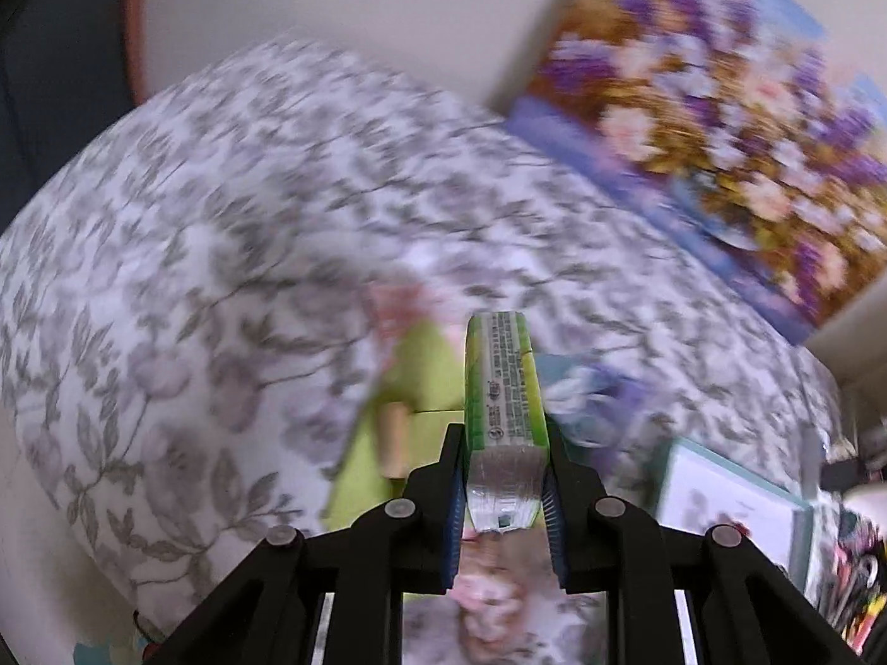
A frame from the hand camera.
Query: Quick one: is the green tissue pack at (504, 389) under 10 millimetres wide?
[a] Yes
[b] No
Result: [b]
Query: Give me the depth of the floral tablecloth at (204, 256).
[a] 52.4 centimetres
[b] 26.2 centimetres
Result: [b]
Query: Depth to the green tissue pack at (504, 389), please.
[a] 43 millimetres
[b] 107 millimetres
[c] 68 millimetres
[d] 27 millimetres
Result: [b]
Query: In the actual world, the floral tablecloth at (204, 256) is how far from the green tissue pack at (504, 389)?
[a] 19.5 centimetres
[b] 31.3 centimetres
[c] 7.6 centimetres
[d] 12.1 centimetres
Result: [b]
